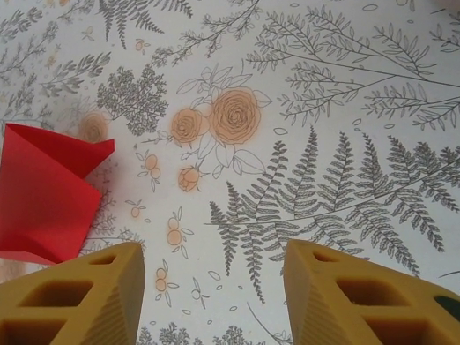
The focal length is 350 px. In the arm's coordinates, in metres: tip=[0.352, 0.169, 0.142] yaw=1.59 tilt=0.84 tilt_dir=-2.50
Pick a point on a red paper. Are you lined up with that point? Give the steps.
Red paper: pixel (46, 201)
Going straight down, the gripper lands at: (335, 225)
Error right in the picture ~ -0.225 m
Error up in the picture ~ 0.015 m
Picture right, in the arm's axes = (cos(yaw), sin(yaw)) = (cos(1.59), sin(1.59)) = (-0.019, 1.000)
Picture up, in the arm's axes = (-sin(yaw), cos(yaw)) = (-1.000, -0.019)
Move = error right * picture right + error up * picture up = -0.225 * (-0.019, 1.000) + 0.015 * (-1.000, -0.019) = (-0.011, -0.225) m
Target = tip + move = (0.352, 0.169) + (-0.011, -0.225) = (0.341, -0.056) m
Length of the move = sqrt((-0.011)**2 + (-0.225)**2) = 0.225 m
Lined up (within 0.02 m)? 0.225 >= 0.02, so no
